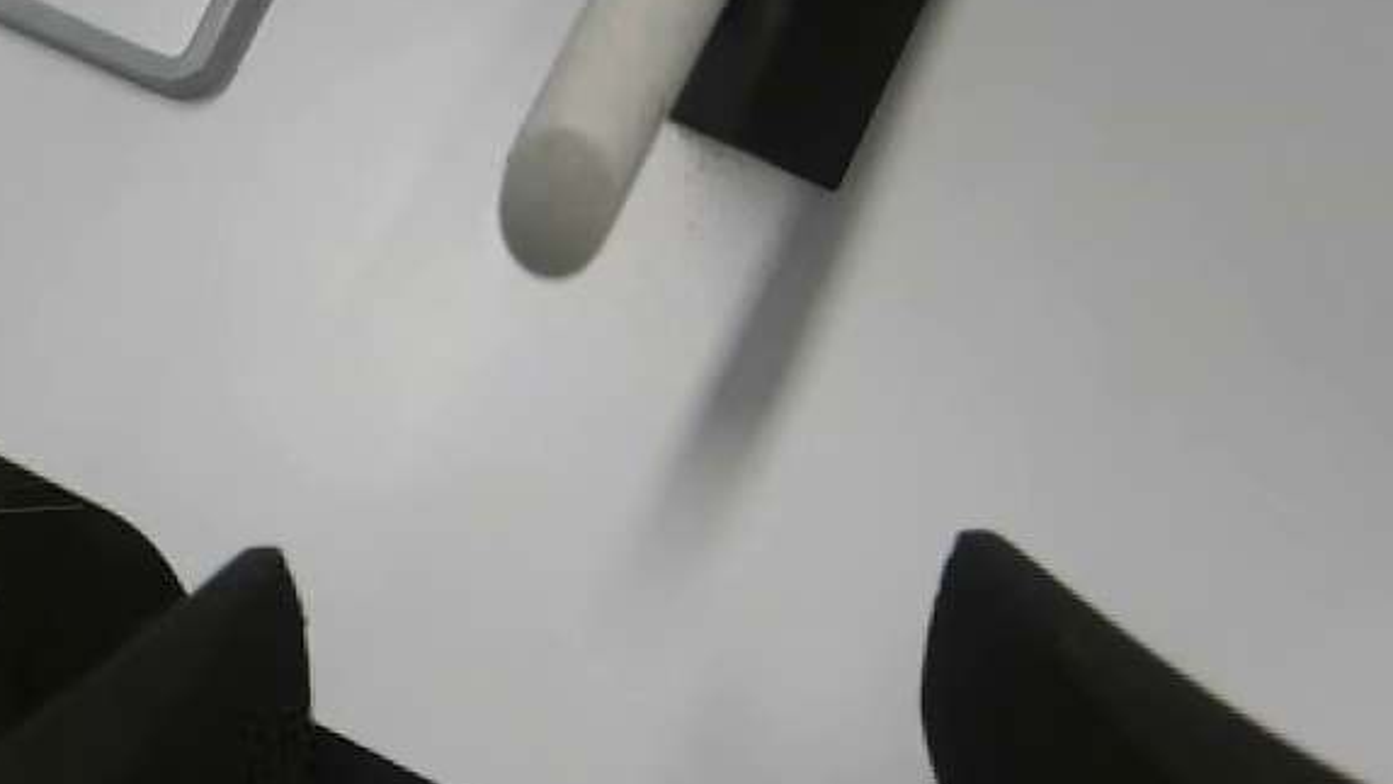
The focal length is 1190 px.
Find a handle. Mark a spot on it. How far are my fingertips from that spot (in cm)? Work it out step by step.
Where the fingertips would meet: pixel (619, 639), depth ≈ 12.1 cm
Handle: pixel (644, 23), depth ≈ 17.5 cm
Forward = object depth − fingertip depth = 17.5 − 12.1 = 5.4 cm
Right of the fingertips ≈ 0.3 cm
Down from the fingertips ≈ -7.9 cm
Straight-line distance = √(forward² + right² + down²) = √(5.4² + 0.3² + (-7.9)²) = 9.6 cm
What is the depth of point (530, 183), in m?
0.175
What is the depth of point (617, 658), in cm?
30.9
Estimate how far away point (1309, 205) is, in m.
0.319
